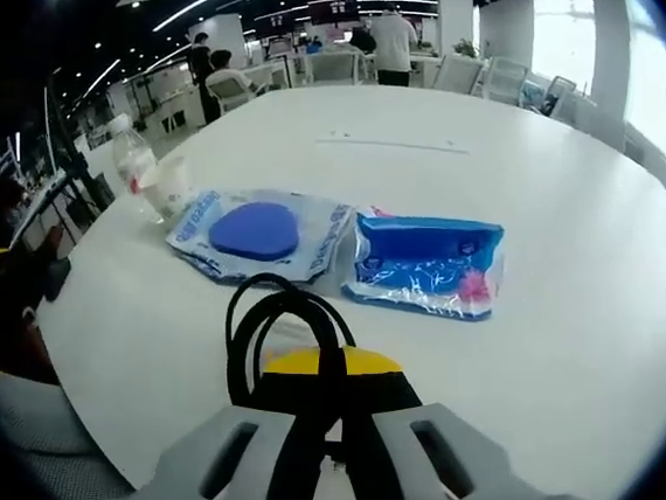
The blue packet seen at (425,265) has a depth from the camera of 20.5 cm.
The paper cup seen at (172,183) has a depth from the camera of 25.0 cm.
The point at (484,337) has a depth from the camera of 16.3 cm.
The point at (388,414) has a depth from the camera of 6.2 cm.
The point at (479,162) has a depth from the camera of 34.2 cm.
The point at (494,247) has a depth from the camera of 17.9 cm.
